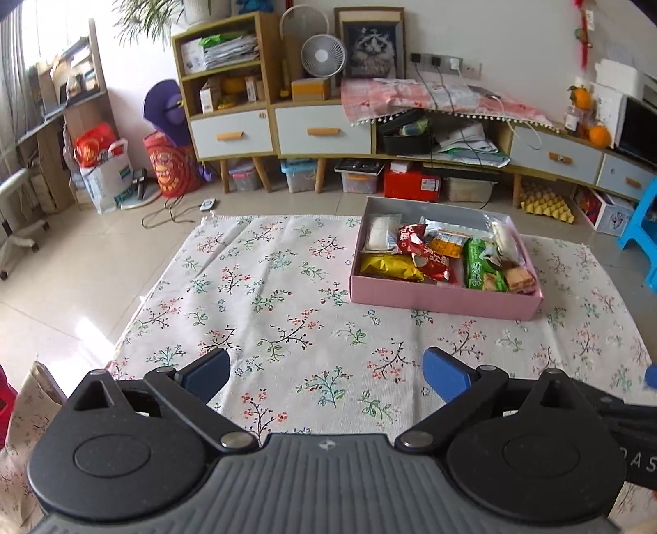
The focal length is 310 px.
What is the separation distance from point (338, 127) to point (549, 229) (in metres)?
0.93

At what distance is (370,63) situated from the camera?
3.357 ft

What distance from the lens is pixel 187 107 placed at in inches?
40.42

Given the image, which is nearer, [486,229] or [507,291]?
[507,291]

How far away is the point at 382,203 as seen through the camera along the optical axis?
0.47 metres

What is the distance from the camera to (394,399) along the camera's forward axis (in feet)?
0.91

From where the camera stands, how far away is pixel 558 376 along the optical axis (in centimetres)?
7.6

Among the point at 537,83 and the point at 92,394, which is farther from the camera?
the point at 537,83

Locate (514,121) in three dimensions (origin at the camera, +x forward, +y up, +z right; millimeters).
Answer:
(833, 565, 675)

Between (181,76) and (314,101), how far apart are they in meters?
0.57

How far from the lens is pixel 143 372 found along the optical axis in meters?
0.31

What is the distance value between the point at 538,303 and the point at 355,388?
24.8cm

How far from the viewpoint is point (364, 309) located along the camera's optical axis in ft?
1.20

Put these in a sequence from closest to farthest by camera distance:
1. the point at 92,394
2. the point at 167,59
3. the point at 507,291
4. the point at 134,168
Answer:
the point at 92,394
the point at 507,291
the point at 167,59
the point at 134,168

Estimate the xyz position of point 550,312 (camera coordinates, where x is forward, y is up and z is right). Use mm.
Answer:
(339, -46, 312)

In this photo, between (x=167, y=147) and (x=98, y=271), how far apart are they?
0.65m

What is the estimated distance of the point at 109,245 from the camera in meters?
1.17

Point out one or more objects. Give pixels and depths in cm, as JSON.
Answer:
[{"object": "green packet", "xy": [479, 265], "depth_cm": 35.0}, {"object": "pink box", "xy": [444, 303], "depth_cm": 34.4}, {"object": "yellow packet", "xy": [388, 266], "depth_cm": 37.0}, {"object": "red packet", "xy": [423, 250], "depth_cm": 35.7}, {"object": "floral cloth", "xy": [287, 321], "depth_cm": 36.2}, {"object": "pale bread packet", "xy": [380, 231], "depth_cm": 42.1}]
